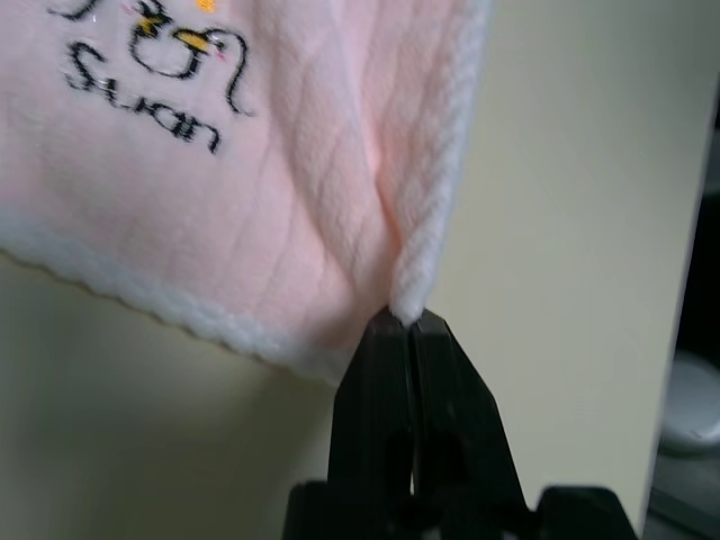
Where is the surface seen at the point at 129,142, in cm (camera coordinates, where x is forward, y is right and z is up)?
(15.2, -7.9, 4.6)

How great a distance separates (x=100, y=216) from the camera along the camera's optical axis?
0.15 metres

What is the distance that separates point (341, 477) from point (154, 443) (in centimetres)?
5.5

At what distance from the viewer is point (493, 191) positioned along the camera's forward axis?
17.0cm

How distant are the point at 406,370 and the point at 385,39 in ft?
0.46

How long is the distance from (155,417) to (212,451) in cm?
1.8

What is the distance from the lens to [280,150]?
0.17m

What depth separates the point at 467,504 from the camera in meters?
0.09

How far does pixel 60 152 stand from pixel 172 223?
1.63 inches

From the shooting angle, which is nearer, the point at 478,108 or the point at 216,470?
the point at 216,470

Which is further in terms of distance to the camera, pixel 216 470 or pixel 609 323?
pixel 609 323

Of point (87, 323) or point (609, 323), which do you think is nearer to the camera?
point (87, 323)

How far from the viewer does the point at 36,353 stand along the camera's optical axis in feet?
0.36

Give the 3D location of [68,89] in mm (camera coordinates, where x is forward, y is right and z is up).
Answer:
(146, -97, 62)

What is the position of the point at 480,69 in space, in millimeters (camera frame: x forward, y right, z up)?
(175, 48, 82)

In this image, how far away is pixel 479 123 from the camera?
17.2 centimetres

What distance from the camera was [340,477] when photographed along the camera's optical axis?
0.10 m

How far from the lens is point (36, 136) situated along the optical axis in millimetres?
143

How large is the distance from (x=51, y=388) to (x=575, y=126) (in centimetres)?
21.2

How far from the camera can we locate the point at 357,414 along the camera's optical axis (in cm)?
11.1

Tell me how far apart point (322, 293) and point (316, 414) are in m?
0.05
